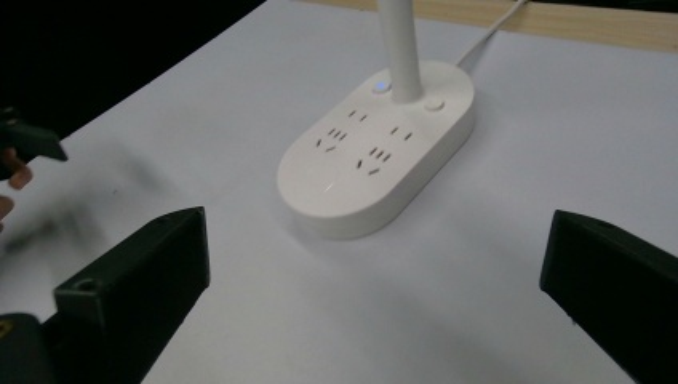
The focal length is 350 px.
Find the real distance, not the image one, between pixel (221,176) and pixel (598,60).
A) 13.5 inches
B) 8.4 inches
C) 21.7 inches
A) 13.5 inches
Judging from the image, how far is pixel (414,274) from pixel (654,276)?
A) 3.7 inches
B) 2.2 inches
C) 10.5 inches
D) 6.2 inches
D) 6.2 inches
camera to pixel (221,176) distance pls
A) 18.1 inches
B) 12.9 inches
B) 12.9 inches
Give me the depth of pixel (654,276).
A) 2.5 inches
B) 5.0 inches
A) 2.5 inches
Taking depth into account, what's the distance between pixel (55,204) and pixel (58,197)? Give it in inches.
0.4 inches
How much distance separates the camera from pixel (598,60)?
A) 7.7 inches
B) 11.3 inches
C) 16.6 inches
B) 11.3 inches
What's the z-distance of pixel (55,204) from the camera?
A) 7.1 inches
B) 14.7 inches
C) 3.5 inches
B) 14.7 inches
